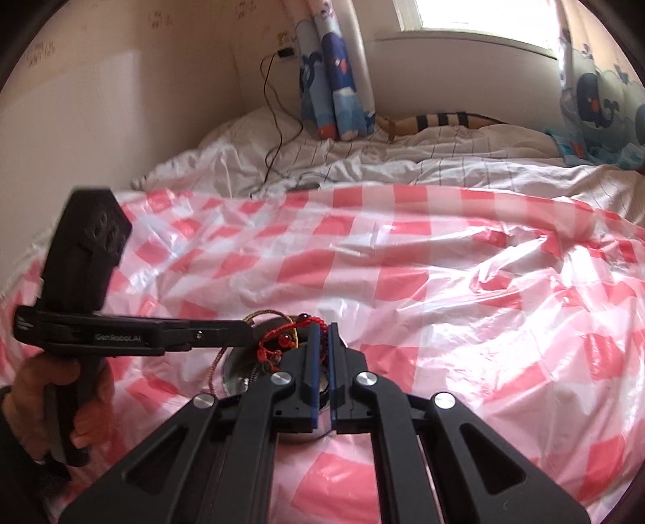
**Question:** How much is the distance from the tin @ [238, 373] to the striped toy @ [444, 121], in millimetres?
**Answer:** The distance from the tin @ [238, 373] to the striped toy @ [444, 121] is 886 mm.

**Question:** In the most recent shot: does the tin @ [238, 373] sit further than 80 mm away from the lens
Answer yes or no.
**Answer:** yes

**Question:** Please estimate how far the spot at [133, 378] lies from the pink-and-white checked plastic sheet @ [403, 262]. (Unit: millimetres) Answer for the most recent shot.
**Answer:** Measured in 3D, the distance from the spot at [133, 378] to the pink-and-white checked plastic sheet @ [403, 262] is 361 mm.

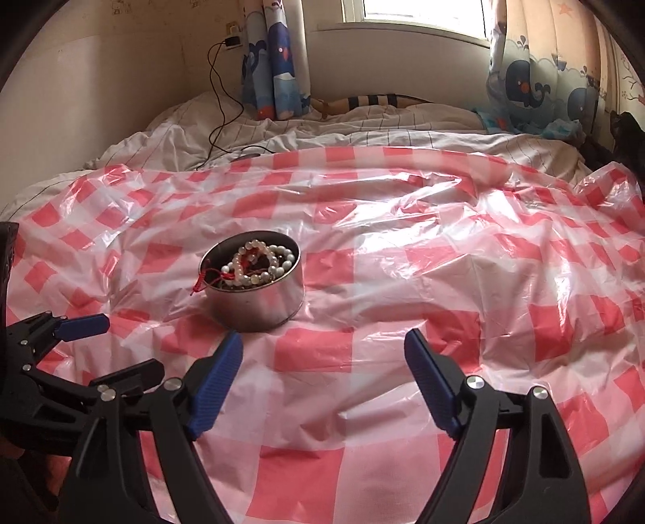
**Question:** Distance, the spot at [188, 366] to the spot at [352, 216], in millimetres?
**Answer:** The estimated distance from the spot at [352, 216] to the spot at [188, 366] is 258 mm.

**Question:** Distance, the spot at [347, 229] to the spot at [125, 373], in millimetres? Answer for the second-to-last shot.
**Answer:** The direct distance between the spot at [347, 229] and the spot at [125, 373] works out to 373 mm.

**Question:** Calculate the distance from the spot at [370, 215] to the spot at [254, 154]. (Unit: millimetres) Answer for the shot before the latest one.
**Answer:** The segment joining the spot at [370, 215] and the spot at [254, 154] has a length of 476 mm.

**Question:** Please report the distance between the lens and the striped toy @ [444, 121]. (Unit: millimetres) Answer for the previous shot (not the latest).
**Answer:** The photo places the striped toy @ [444, 121] at a depth of 650 mm.

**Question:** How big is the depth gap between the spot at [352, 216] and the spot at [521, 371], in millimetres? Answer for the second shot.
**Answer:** With the spot at [521, 371] set to zero depth, the spot at [352, 216] sits at 175 mm.

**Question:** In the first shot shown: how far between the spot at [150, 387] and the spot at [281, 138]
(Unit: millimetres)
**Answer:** In the real scene, the spot at [150, 387] and the spot at [281, 138] are separated by 725 mm, point to point.

